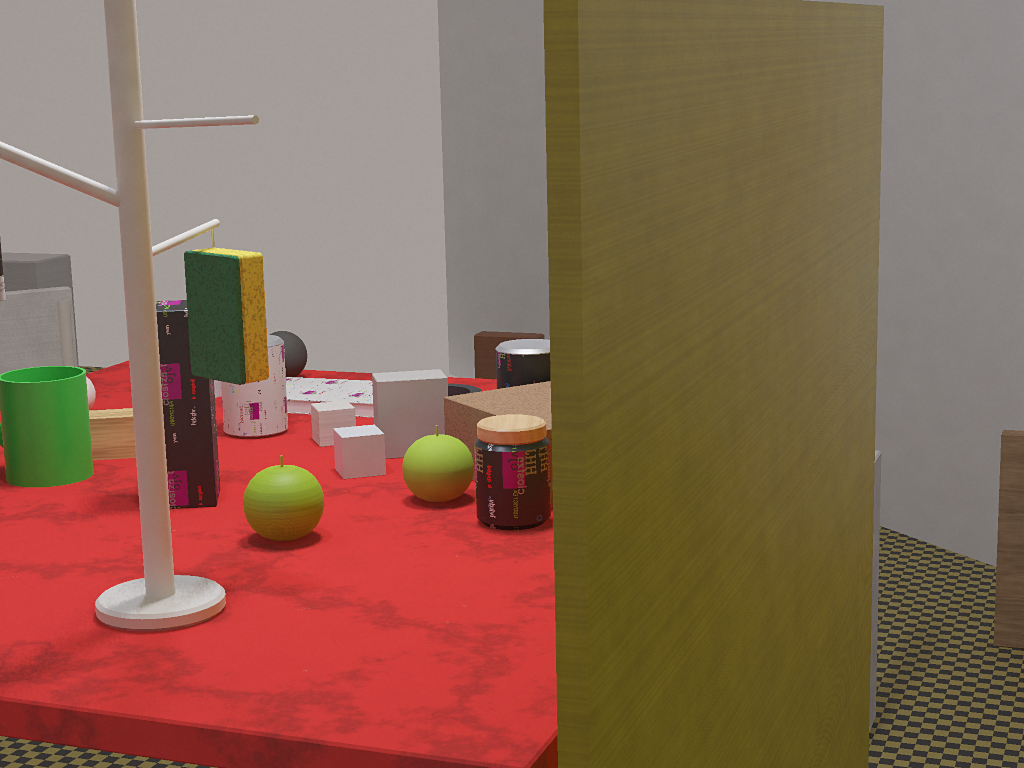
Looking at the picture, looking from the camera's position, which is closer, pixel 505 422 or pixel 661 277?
pixel 661 277

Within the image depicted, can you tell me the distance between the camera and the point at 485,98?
21.368 ft

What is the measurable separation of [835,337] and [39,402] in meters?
0.82

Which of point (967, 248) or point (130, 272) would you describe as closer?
point (130, 272)

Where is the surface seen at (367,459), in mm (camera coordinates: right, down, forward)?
(-149, 78, 1733)

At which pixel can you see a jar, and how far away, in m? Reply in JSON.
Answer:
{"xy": [512, 472], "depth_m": 1.519}

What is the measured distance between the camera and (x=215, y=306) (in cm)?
137.9

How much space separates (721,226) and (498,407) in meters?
0.48

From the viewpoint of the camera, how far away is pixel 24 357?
3.79 metres

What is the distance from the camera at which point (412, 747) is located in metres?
1.07

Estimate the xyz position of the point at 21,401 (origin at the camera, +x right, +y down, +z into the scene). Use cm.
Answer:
(-50.0, 1.8, 171.0)

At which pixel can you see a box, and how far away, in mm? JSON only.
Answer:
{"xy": [408, 407], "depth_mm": 1803}

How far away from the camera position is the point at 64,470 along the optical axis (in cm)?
173.2

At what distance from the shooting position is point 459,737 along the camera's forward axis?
3.553 feet

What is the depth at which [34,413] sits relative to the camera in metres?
1.71

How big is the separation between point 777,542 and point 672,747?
0.37 m

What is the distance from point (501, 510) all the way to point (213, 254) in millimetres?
359

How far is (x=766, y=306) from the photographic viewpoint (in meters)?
1.42

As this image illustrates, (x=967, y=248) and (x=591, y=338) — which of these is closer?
(x=591, y=338)
